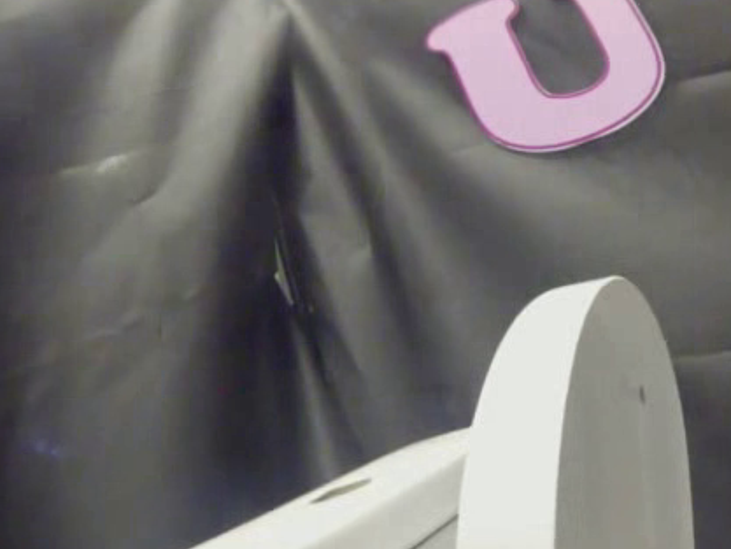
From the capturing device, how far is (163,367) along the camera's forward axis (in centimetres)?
60.6

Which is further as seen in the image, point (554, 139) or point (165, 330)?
point (554, 139)

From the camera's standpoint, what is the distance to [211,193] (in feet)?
2.440

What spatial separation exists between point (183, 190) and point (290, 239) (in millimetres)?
185

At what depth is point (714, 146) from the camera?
0.595 m

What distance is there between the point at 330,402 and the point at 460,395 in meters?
0.180

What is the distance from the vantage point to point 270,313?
0.751m

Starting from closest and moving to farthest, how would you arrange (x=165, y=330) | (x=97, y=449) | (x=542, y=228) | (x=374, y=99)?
(x=97, y=449) → (x=165, y=330) → (x=542, y=228) → (x=374, y=99)

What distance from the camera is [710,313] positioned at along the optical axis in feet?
1.890

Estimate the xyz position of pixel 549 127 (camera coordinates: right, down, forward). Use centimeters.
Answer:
(23.1, -24.4, 74.9)

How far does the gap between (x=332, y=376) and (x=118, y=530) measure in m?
0.351

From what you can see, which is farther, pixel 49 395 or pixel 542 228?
pixel 542 228

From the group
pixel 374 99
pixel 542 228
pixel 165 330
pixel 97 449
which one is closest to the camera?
pixel 97 449

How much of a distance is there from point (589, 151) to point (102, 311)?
2.052 ft

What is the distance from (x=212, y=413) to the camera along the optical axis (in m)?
0.609

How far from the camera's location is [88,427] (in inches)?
21.30

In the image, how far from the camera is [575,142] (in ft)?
2.369

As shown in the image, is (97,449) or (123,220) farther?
(123,220)

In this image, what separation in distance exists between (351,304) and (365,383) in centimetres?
12.3

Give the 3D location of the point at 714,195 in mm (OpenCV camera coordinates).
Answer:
(393, -132, 591)

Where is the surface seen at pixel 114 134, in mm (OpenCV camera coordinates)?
(-359, -246, 732)

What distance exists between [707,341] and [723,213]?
18.0 centimetres

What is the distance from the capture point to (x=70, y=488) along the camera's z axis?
1.641ft
